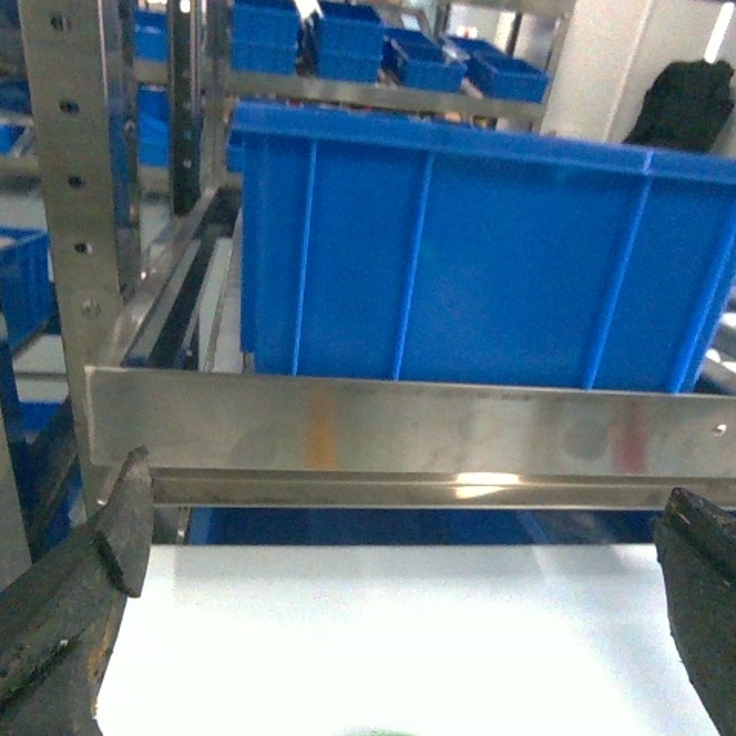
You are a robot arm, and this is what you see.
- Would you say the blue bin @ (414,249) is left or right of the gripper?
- right
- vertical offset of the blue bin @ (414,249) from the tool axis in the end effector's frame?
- 5.1cm down
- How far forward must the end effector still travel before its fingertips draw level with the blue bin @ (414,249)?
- roughly 28.5cm
